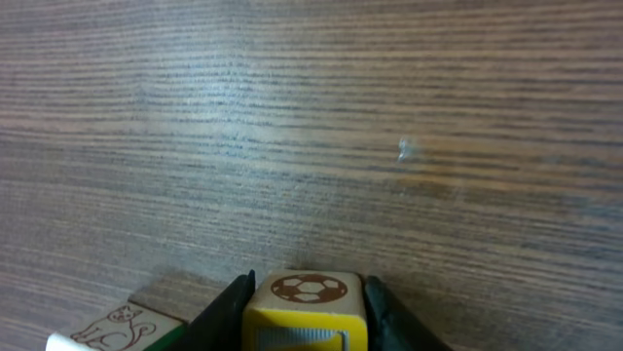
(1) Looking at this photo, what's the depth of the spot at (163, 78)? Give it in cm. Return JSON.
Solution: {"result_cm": 12.6}
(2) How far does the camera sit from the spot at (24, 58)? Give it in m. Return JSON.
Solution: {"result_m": 0.150}
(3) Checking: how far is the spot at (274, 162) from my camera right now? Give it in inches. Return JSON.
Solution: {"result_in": 4.4}
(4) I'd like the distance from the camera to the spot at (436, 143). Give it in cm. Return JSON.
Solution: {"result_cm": 9.7}
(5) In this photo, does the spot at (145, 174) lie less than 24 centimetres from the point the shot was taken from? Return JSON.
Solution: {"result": true}
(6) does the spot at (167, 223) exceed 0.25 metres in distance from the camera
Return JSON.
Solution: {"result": false}
